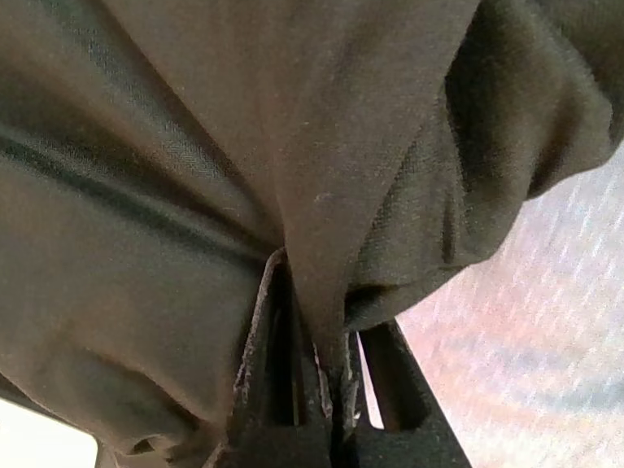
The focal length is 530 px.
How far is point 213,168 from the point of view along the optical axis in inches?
5.70

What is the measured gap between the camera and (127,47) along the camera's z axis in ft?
0.470

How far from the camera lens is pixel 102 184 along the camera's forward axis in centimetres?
15.6

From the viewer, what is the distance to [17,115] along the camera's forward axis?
0.505ft

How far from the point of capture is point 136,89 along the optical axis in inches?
5.63

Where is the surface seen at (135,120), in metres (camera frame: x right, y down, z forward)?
(-0.049, -0.031, 0.143)

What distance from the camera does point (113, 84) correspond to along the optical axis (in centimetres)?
14.2

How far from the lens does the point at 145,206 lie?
157 mm

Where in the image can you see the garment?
(115, 142)

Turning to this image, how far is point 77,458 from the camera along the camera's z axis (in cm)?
37.2
